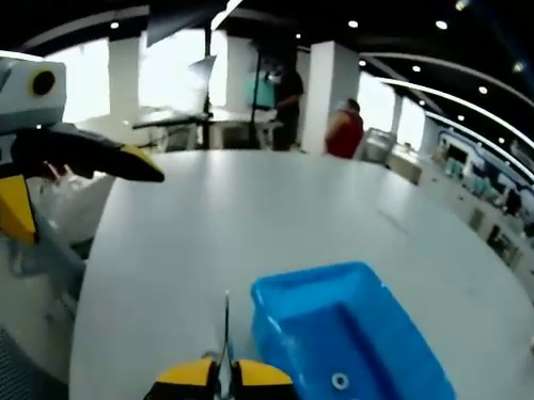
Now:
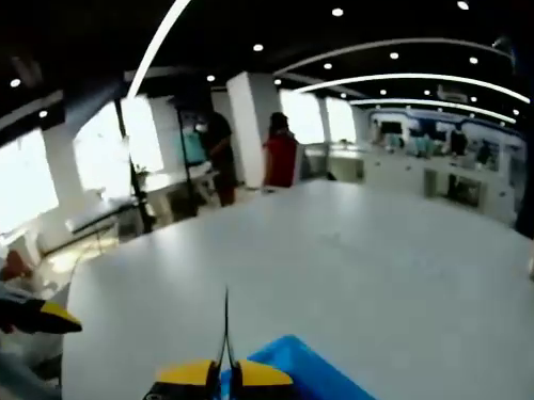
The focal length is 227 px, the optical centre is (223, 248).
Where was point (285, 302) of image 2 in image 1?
[341, 248]
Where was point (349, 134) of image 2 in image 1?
[415, 141]
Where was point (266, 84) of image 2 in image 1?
[350, 61]
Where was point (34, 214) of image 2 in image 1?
[83, 118]
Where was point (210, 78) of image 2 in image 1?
[298, 36]
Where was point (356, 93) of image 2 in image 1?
[434, 106]
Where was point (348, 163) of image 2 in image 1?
[407, 166]
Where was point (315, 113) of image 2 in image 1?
[389, 107]
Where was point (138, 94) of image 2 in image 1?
[218, 28]
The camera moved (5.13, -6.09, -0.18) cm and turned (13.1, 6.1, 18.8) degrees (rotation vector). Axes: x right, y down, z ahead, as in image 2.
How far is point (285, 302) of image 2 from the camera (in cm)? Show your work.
In image 1: (341, 248)
Lens distortion: too large to triangulate
Estimated depth ≈ 32.1 cm
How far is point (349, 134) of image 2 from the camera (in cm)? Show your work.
In image 1: (415, 141)
Lens distortion: too large to triangulate
Estimated depth ≈ 486.4 cm
